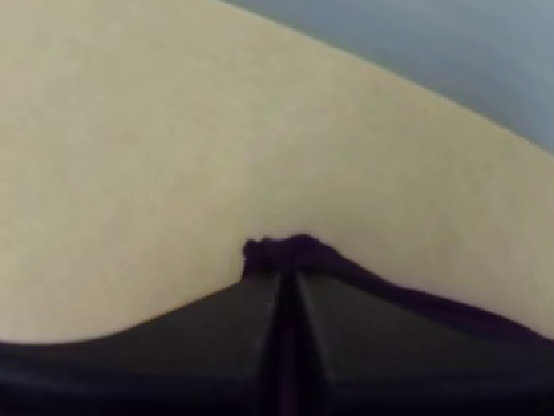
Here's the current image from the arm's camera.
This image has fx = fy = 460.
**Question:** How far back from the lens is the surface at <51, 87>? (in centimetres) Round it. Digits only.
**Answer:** 17

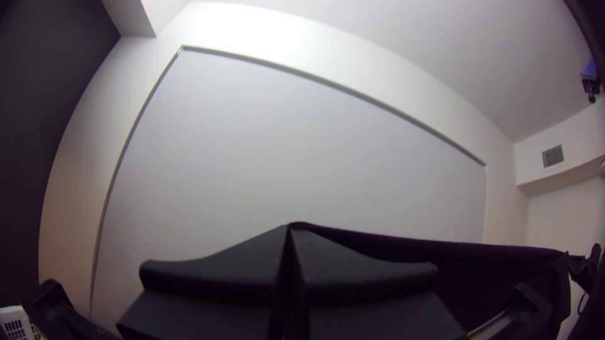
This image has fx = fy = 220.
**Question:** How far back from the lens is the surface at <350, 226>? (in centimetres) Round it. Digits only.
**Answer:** 77

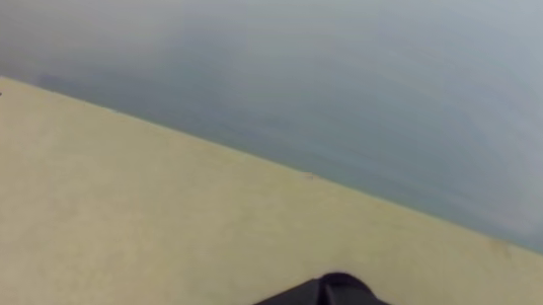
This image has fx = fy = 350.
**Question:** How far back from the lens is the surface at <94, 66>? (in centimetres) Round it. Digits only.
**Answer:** 42

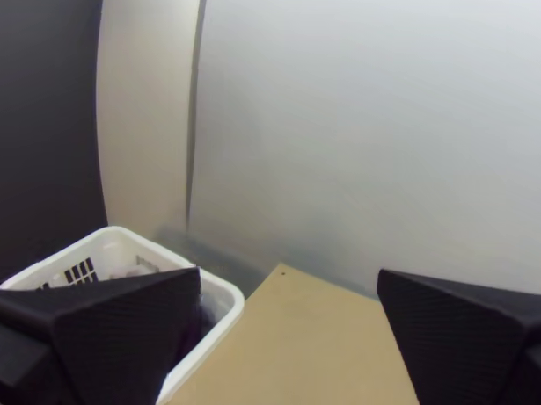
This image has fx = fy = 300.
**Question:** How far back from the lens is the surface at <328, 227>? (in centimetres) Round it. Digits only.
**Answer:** 70

